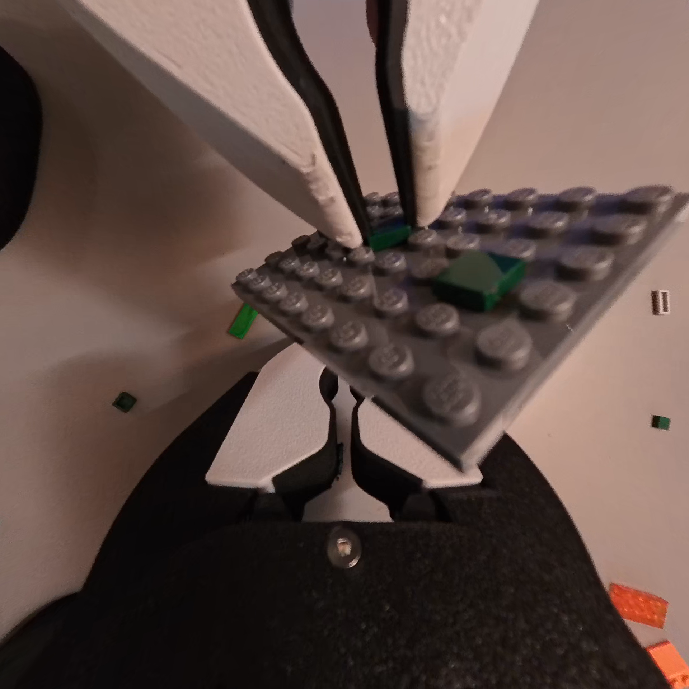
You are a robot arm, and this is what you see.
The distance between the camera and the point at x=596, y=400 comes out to 18.2 centimeters.
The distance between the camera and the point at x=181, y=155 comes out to 16.2 centimeters.
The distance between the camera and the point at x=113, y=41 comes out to 3.4 centimeters.
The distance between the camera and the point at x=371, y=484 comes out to 7.2 centimeters.
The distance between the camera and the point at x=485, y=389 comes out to 2.9 centimeters.
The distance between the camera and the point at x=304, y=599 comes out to 4.4 centimeters.
